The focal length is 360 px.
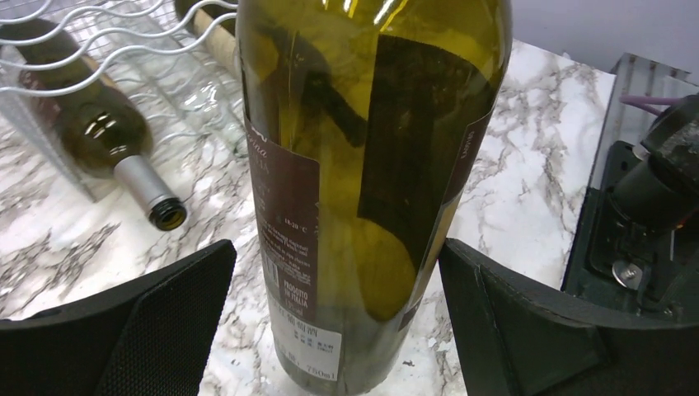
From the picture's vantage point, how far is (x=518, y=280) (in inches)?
3.84

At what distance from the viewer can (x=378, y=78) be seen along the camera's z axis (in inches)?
3.13

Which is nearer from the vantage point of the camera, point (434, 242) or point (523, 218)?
point (434, 242)

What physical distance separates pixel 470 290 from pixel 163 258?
11.22 inches

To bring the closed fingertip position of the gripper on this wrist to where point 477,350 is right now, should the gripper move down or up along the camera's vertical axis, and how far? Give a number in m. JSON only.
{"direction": "down", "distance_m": 0.026}

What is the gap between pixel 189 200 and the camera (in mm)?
347

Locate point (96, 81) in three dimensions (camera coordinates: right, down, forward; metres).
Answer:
(-0.231, -0.109, 0.319)

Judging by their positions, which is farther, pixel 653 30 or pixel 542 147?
pixel 653 30

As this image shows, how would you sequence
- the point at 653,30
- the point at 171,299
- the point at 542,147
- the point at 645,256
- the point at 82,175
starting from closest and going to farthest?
the point at 171,299 → the point at 82,175 → the point at 645,256 → the point at 542,147 → the point at 653,30

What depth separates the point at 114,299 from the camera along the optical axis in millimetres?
85

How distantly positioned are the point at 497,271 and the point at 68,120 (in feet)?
1.160

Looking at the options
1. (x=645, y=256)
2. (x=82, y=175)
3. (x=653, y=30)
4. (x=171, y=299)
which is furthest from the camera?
(x=653, y=30)

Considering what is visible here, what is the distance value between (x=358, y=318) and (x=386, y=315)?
1.1 centimetres

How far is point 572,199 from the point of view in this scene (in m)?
0.385

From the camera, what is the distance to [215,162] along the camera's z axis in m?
0.376

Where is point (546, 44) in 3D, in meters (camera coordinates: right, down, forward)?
(0.321, -0.261, 0.584)

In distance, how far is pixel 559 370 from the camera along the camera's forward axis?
6.5 centimetres

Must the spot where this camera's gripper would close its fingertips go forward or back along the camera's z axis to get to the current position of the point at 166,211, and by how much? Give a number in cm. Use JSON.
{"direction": "forward", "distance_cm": 13.1}

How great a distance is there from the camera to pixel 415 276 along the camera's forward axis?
129 mm

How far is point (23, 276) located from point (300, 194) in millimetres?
329

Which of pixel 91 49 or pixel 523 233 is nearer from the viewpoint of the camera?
pixel 523 233

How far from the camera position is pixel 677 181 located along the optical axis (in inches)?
12.38

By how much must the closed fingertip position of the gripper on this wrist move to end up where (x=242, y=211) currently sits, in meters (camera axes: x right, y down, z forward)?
(-0.099, -0.010, 0.195)

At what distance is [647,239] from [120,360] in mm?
442

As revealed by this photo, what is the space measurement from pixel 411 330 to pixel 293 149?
24.2 cm

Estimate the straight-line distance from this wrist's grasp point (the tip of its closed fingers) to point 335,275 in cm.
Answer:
3.0

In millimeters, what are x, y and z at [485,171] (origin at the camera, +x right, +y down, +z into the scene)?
(148, -35, 397)
